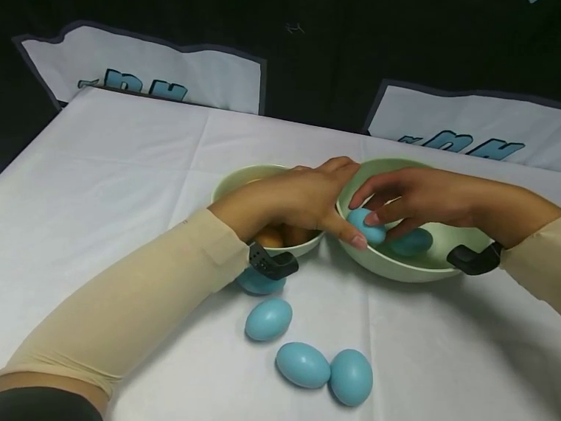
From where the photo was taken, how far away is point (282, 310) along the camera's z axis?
0.40 metres

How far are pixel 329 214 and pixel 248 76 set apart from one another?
34.7 cm

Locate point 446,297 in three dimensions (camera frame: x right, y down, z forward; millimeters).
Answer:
(216, 127, 468)

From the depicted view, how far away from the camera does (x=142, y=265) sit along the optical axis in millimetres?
323

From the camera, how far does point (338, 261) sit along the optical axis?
483 millimetres

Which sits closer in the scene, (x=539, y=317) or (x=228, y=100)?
(x=539, y=317)

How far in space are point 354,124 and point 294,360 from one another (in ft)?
1.54

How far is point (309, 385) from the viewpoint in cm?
36.4

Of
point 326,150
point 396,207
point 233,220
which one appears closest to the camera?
point 233,220

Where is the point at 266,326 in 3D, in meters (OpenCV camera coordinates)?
(-0.015, 0.142, 0.387)

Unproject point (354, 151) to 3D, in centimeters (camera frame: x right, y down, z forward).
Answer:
(13.2, -11.7, 65.0)

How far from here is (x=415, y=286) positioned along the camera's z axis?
474 millimetres

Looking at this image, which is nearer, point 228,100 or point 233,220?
point 233,220

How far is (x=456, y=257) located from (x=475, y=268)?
0.02m

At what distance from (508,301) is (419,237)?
0.15 m

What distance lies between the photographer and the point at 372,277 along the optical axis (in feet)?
1.55

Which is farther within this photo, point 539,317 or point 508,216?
point 539,317

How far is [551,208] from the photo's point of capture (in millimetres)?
336

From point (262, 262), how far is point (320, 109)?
1.260 ft

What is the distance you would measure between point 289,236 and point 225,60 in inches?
14.10

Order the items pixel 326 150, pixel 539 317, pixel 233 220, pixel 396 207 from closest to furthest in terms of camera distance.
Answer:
pixel 233 220
pixel 396 207
pixel 539 317
pixel 326 150

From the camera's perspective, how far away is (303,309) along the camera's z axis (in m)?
0.44

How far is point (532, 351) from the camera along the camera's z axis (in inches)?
16.87
